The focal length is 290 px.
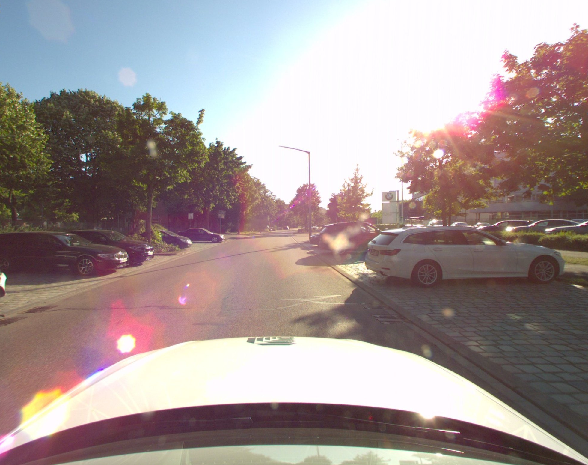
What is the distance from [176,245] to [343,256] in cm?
1075

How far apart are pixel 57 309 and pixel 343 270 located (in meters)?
7.88

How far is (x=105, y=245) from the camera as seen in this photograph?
10.8 meters

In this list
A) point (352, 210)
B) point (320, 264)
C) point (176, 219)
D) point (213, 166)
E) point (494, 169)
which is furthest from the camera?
point (176, 219)

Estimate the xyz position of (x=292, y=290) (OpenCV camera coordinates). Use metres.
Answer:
(-0.07, 1.39, 7.15)

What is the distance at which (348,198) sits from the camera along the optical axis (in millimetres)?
39939

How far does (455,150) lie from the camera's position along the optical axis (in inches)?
649

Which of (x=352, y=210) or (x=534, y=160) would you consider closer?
(x=534, y=160)

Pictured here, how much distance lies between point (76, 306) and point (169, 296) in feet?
6.34

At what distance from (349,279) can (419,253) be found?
2.04 metres

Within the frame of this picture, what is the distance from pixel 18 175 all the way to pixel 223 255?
450 inches

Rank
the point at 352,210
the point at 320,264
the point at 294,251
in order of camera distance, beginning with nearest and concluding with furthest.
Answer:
the point at 320,264 < the point at 294,251 < the point at 352,210

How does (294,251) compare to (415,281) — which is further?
(294,251)

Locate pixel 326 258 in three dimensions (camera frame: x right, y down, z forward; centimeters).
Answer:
(144, 118, 1367)

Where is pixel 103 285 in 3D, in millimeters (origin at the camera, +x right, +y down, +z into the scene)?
(-5656, 1563, 8121)

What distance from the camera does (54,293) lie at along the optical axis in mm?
6995

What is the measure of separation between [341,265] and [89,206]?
2150cm

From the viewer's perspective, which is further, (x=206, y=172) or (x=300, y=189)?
(x=300, y=189)

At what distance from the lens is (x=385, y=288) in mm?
7143

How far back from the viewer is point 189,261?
1357 cm

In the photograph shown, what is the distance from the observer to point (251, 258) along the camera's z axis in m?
13.7

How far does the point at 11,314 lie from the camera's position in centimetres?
535

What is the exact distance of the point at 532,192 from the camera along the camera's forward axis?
1218 centimetres
